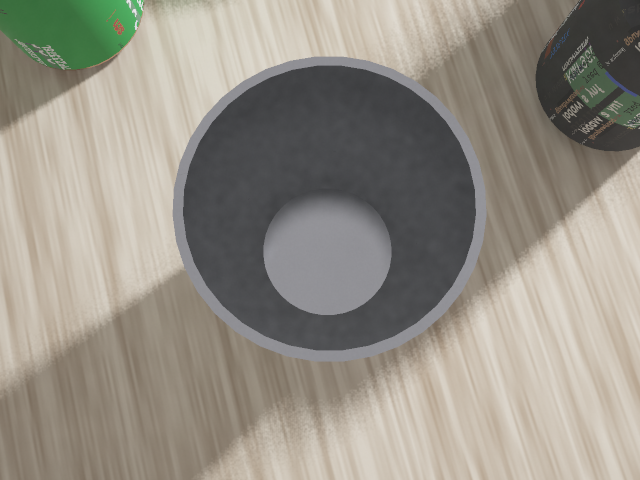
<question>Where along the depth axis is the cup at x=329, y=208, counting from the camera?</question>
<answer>25.5 cm</answer>
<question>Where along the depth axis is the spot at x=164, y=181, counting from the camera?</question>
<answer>26.2 cm</answer>
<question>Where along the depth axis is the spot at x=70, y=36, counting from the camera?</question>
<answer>24.2 cm</answer>
